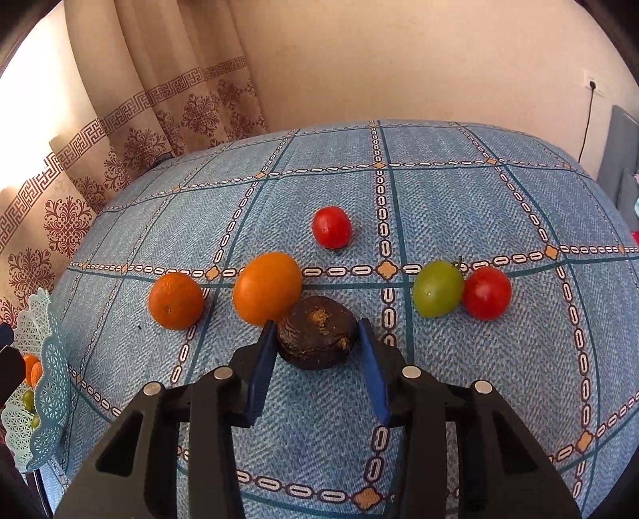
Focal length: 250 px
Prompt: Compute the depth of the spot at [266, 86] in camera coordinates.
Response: 773 mm

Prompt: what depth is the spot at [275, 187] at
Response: 228 mm

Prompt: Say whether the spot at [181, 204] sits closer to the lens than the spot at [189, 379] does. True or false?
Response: false

